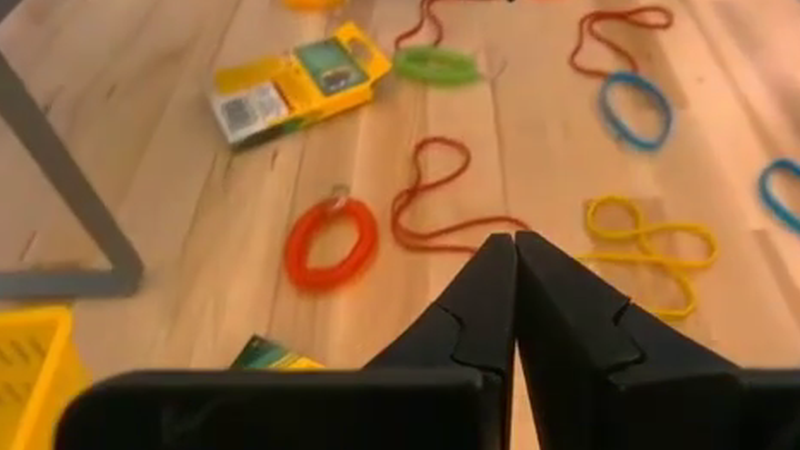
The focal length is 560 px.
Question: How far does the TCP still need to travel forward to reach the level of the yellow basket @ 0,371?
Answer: 8.1 centimetres

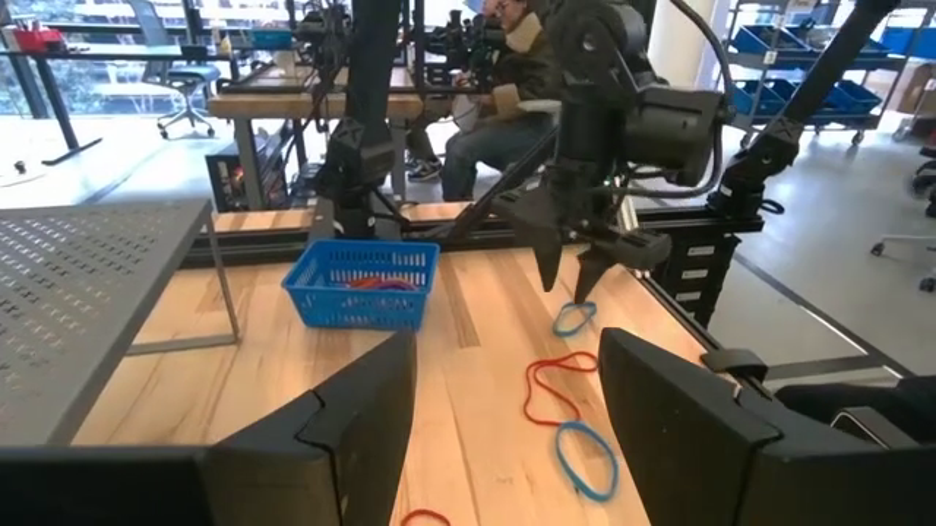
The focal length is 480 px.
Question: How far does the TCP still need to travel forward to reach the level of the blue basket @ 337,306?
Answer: 35.3 centimetres

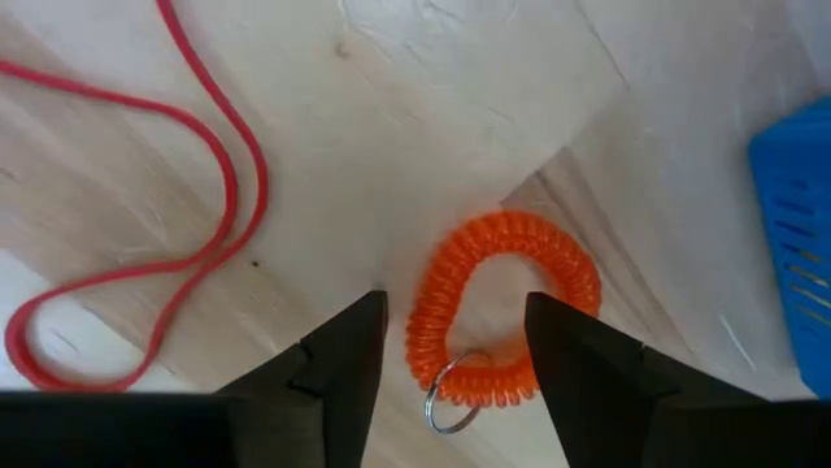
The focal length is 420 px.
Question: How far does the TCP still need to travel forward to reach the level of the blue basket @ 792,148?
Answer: 0.7 centimetres

